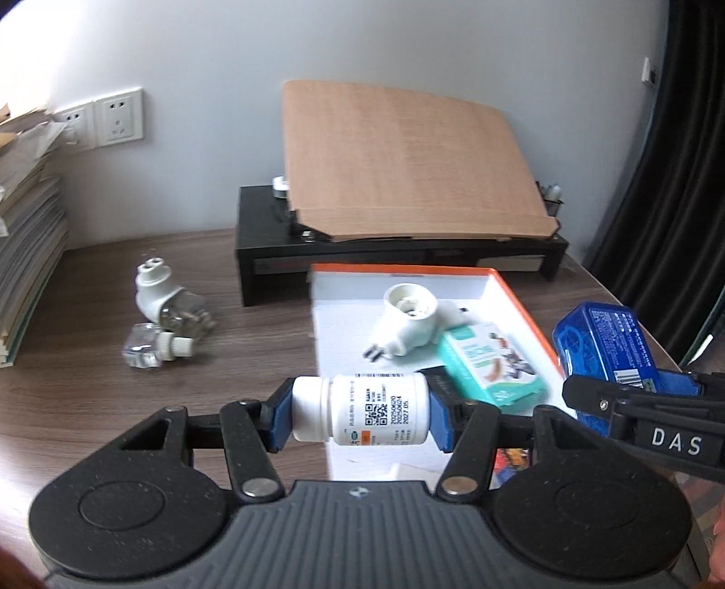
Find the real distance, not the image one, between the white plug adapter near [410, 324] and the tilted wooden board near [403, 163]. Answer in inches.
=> Around 9.0 in.
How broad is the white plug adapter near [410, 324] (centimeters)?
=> Close to 5.5 cm.
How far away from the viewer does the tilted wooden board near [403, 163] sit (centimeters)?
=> Approximately 41.1 cm.
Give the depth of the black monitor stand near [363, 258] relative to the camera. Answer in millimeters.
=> 394 mm from the camera.
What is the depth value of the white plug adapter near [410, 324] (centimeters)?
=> Estimated at 31.2 cm.
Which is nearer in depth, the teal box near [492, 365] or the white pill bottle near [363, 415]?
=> The white pill bottle.
